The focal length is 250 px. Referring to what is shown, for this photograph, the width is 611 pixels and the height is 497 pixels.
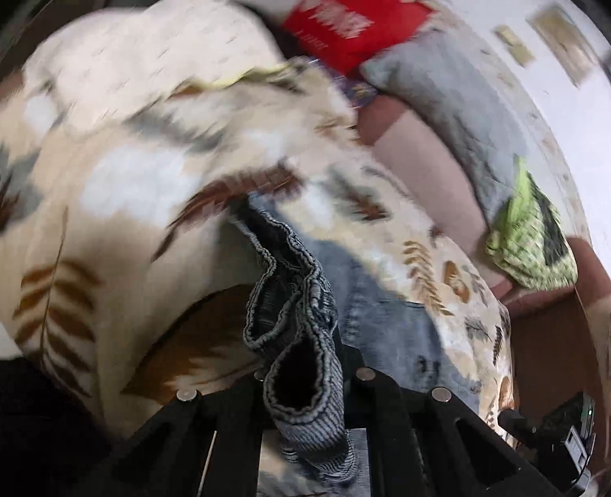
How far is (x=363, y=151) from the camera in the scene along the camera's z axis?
20.91 inches

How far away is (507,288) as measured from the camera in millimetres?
660

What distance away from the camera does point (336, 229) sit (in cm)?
29.5

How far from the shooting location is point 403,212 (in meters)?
0.474

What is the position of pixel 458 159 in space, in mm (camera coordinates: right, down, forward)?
(417, -252, 558)

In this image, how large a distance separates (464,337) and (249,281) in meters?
0.389

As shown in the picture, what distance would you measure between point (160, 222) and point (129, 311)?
69 millimetres

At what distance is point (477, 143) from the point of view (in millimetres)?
498

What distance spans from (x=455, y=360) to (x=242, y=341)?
0.349 meters

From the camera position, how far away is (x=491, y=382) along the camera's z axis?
329mm

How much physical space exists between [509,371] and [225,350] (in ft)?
2.616

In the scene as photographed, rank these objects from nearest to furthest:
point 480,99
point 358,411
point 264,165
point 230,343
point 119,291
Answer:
1. point 358,411
2. point 119,291
3. point 230,343
4. point 264,165
5. point 480,99

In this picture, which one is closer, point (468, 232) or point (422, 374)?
point (422, 374)

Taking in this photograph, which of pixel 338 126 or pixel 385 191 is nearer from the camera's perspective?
pixel 385 191

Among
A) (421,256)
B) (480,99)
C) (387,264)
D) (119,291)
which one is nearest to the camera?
(119,291)

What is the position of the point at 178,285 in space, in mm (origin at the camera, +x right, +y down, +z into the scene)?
(-84, 23, 146)

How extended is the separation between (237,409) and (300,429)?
20 millimetres

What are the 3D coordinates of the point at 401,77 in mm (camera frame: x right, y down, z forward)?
(240, -442, 489)

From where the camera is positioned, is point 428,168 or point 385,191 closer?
point 385,191

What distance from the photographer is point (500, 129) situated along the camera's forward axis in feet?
1.620

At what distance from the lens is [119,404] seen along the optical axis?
0.089 m

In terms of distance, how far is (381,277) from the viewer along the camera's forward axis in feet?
0.985

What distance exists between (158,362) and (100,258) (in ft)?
0.250
